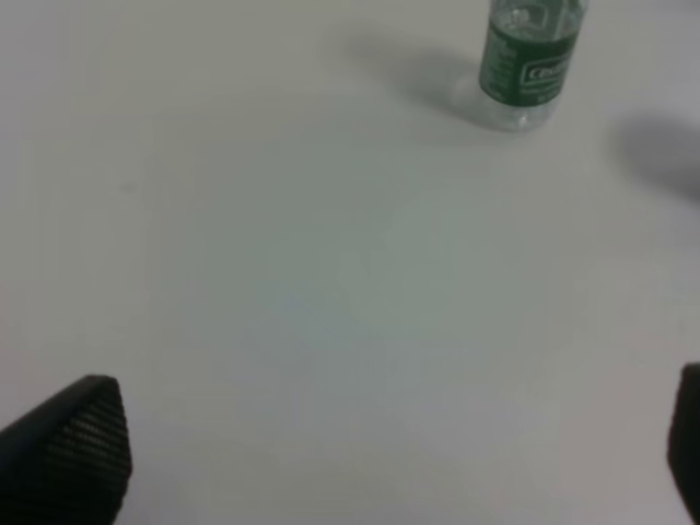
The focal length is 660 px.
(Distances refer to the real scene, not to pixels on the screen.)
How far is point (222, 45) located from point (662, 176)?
13.66 inches

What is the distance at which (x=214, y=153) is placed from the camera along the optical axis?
46.1 centimetres

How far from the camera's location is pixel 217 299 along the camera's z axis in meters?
0.385

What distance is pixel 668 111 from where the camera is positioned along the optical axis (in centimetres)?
49.4

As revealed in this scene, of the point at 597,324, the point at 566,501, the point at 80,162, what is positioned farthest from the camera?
the point at 80,162

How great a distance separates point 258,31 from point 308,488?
0.387 m

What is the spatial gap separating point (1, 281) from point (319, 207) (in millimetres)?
194

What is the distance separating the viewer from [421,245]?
0.412m

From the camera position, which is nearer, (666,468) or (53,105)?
(666,468)

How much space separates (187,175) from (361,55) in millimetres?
181

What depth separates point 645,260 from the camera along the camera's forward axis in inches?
15.99

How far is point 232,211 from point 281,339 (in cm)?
10.4

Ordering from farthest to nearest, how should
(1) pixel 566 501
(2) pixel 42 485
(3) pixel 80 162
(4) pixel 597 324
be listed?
(3) pixel 80 162, (4) pixel 597 324, (1) pixel 566 501, (2) pixel 42 485

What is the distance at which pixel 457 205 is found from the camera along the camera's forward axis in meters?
0.434

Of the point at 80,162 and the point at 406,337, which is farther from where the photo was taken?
the point at 80,162

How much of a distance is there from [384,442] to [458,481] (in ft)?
0.132

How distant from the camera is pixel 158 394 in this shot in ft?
1.137

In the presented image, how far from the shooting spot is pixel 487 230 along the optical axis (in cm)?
42.1

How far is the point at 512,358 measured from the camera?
14.29 inches

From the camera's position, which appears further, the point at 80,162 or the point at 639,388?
the point at 80,162

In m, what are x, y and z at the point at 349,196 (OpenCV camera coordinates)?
(-0.004, -0.047, 0.438)

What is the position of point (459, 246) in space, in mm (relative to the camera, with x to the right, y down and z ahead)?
(64, -12, 411)

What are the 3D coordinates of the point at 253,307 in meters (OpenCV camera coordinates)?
(-0.059, 0.024, 0.382)
